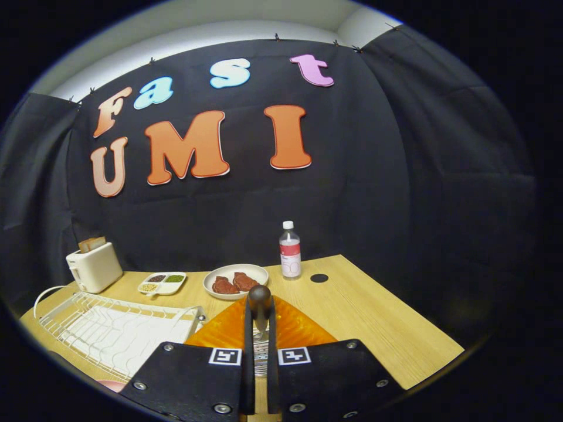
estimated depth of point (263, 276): 51.5 cm
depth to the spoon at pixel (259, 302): 10.5 cm
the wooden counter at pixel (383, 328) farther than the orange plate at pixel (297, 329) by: 16.5 cm
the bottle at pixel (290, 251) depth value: 50.2 cm
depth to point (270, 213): 67.4 cm
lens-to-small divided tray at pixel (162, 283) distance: 45.7 cm
